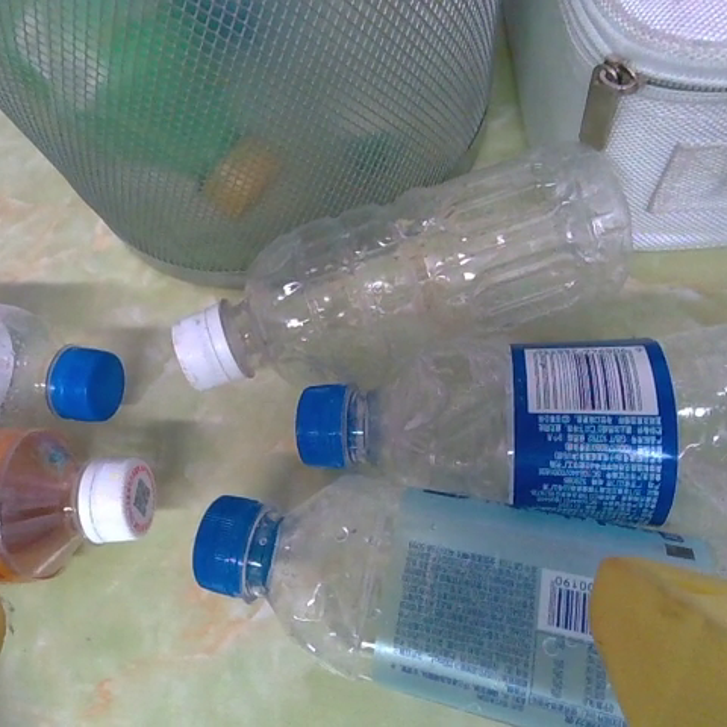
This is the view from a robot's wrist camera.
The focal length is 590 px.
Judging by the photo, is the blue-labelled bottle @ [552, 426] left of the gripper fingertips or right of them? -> right
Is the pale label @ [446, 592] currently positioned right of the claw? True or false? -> true
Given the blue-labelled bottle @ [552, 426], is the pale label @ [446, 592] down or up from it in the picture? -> down
